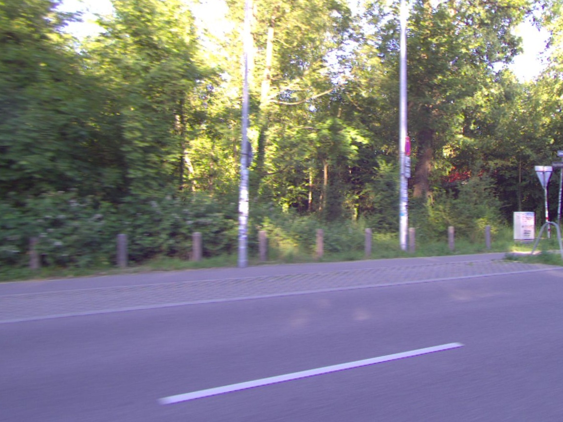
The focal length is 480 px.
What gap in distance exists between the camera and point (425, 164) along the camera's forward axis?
82.9 ft

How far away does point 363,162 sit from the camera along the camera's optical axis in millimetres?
24602

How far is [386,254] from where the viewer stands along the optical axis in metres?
13.2

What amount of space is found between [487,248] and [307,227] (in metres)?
6.03

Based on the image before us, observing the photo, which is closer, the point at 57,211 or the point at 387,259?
the point at 57,211

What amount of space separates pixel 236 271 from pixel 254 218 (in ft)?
14.2

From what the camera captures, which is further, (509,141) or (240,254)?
(509,141)

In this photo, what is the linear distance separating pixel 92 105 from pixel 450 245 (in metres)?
10.8

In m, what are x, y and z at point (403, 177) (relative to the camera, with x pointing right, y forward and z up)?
(3.91, 14.91, 1.02)

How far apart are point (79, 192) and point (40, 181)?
93cm

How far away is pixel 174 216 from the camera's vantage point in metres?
11.6

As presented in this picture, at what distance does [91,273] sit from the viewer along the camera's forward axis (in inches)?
386

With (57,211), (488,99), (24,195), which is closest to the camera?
(57,211)

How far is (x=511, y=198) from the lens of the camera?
2983 centimetres

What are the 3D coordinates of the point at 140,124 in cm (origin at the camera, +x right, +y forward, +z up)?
(-347, 1229, 209)

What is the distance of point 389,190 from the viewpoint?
1657cm

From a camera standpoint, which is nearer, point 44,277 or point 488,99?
point 44,277

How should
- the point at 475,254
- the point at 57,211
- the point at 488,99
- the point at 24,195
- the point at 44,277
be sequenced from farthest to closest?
the point at 488,99
the point at 475,254
the point at 24,195
the point at 57,211
the point at 44,277

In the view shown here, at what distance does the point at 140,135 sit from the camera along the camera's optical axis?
12.2m

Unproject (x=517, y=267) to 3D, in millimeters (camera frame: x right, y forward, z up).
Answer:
(5065, 9851, -1161)

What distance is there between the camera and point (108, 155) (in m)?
13.6

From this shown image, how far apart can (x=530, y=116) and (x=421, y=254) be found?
1972 centimetres

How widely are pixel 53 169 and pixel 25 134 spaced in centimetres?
149
